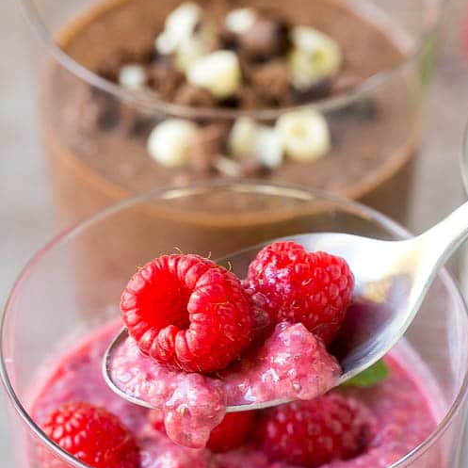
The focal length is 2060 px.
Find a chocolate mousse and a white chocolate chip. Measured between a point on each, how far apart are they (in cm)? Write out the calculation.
Chocolate mousse: at (233, 98), depth ≈ 43.6 cm
White chocolate chip: at (312, 56), depth ≈ 45.0 cm
Gap in the image plane ≈ 2.0 cm
Depth gap = 45.0 − 43.6 = 1.4 cm
Straight-line distance = √(gap in the image plane² + depth gap²) = √(2.0² + 1.4²) = 2.4 cm
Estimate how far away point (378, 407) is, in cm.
36.3
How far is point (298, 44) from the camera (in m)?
0.45
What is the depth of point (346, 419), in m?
0.35
